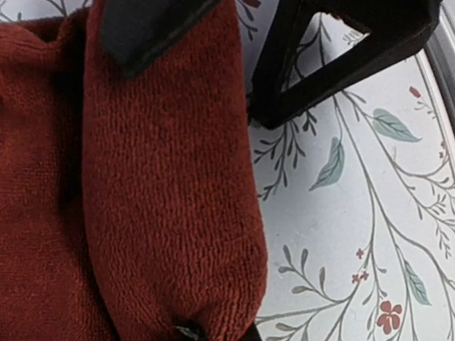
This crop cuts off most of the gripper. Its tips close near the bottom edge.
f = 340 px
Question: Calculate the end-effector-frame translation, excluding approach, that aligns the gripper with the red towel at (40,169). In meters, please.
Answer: Left: 0.061 m, up: 0.039 m.

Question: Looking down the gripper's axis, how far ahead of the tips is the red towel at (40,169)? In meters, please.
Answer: 0.031 m.

